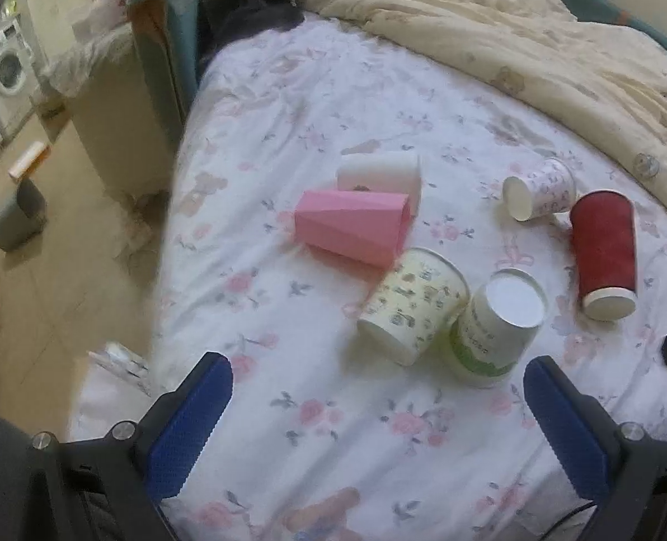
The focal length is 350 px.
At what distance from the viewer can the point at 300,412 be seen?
0.758 ft

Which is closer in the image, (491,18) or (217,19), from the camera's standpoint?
(217,19)

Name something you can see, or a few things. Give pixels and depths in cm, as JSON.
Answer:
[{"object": "green-printed paper cup", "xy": [493, 333], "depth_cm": 21.2}, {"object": "cartoon-print cup", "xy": [413, 304], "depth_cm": 23.5}, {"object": "floral bedsheet", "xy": [375, 437], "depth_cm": 22.6}]

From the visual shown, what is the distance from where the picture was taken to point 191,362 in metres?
0.240

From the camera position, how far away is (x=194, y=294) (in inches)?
10.94

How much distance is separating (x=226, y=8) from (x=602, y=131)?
2.926 feet

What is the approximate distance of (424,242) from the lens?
0.336 metres

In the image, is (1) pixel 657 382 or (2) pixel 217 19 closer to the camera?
(1) pixel 657 382

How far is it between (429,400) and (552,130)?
0.482m

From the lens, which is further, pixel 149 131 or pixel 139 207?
pixel 139 207

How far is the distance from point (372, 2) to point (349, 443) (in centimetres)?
85.8

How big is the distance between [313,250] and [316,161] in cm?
13.2

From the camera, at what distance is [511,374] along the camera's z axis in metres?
0.254

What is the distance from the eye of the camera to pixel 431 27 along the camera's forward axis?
1.805ft

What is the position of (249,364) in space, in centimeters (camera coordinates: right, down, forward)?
(-6.4, 6.9, 24.6)

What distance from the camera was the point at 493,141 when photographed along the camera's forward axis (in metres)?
0.444

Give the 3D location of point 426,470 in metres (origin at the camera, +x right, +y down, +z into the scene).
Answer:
(0.061, 0.143, 0.208)

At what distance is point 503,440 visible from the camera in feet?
0.717
